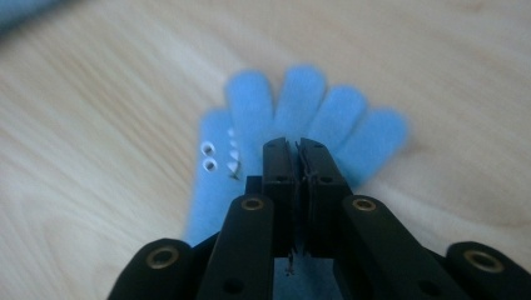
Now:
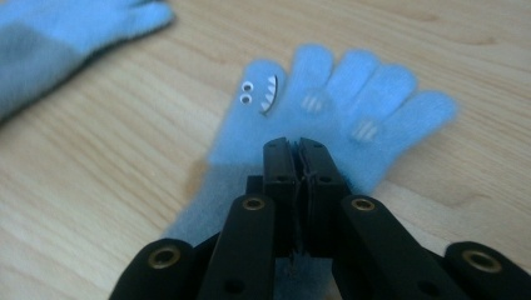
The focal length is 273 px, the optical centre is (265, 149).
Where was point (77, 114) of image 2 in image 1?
[72, 39]
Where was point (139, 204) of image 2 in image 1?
[120, 122]
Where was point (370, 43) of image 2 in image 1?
out of view
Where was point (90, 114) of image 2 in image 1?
[84, 40]
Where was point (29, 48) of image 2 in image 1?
out of view
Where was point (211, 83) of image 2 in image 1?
[197, 23]
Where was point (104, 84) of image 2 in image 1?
[99, 14]
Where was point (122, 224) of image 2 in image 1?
[103, 137]
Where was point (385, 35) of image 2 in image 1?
out of view
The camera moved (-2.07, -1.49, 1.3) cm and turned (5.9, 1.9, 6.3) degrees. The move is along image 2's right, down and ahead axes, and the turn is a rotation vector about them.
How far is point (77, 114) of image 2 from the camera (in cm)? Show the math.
In image 1: (72, 39)
Lens distortion: small
Corrected for the turn = (72, 39) rotated by (-5.9, -1.9, -6.3) degrees = (55, 90)
Shift in y = 90 - 114 = -24 px
Pixels from centre = 90 - 149 = -59 px
Depth = (focal length * move down - pixels from centre * move ahead) / shift = (273 * (-1.49) - (-59) * 1.3) / (-24) = (-406.77 - (-76.7)) / (-24) = -330.07 / (-24) = 13.8 cm
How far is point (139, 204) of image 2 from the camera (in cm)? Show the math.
In image 1: (120, 122)
Lens distortion: small
Corrected for the turn = (120, 122) rotated by (-5.9, -1.9, -6.3) degrees = (108, 167)
Shift in y = 167 - 204 = -37 px
Pixels from centre = 167 - 149 = 18 px
Depth = (focal length * move down - pixels from centre * move ahead) / shift = (273 * (-1.49) - 18 * 1.3) / (-37) = (-406.77 - 23.4) / (-37) = -430.17 / (-37) = 11.6 cm
